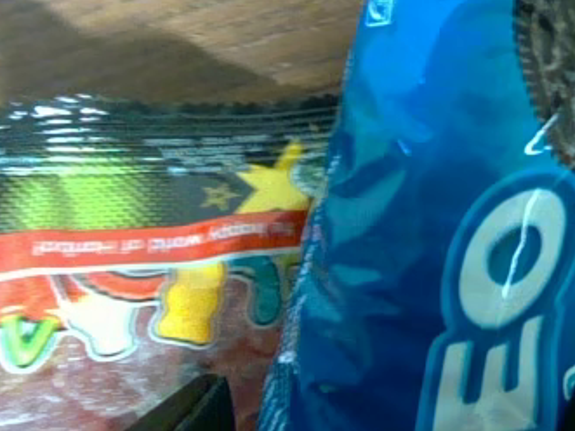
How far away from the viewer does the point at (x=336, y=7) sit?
about 4.6 inches
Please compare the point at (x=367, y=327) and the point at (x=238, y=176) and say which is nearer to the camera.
the point at (x=367, y=327)
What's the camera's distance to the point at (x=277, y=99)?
about 4.9 inches
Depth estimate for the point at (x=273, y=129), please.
about 4.2 inches
